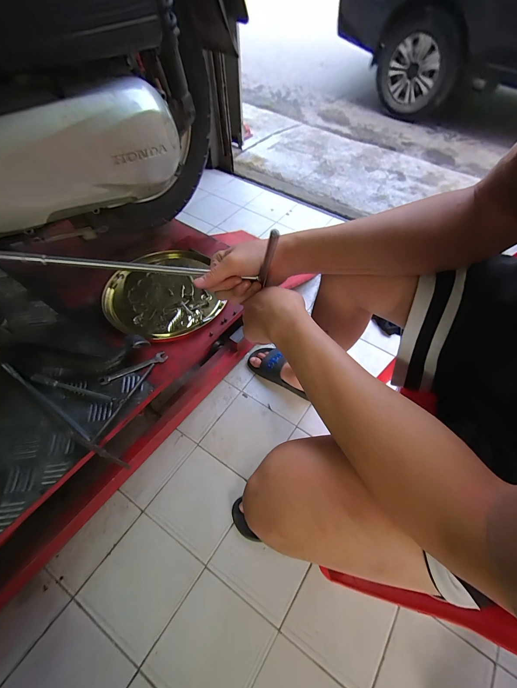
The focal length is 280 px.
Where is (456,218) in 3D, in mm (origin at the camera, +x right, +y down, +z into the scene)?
(226, -138, 322)

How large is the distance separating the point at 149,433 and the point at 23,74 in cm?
64.4

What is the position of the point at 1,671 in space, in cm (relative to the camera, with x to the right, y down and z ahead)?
(-50.1, 64.7, 51.6)

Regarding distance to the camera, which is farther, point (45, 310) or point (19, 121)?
point (45, 310)

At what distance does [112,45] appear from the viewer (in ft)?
1.251

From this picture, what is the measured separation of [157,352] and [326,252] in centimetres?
36.1

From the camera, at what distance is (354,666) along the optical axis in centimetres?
49.8

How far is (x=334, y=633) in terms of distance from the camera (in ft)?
1.738

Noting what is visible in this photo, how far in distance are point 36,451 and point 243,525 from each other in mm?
446

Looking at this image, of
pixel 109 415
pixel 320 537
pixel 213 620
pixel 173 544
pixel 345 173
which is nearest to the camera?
pixel 320 537

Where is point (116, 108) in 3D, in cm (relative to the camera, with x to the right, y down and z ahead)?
(-18.1, -29.9, 40.6)

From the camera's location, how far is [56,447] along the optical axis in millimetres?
446

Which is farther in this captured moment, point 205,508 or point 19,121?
point 205,508

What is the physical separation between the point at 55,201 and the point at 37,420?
0.333 metres

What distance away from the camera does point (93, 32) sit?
1.166ft

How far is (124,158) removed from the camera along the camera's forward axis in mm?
431

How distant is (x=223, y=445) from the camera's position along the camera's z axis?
29.88 inches

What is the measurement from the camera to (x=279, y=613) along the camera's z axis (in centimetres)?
54.3

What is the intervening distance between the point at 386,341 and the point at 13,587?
3.803ft

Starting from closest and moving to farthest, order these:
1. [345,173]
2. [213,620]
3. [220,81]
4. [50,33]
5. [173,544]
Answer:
[50,33]
[213,620]
[173,544]
[220,81]
[345,173]

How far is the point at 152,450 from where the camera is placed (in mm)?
729

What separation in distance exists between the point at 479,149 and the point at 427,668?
289.2cm

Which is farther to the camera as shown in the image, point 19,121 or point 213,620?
point 213,620
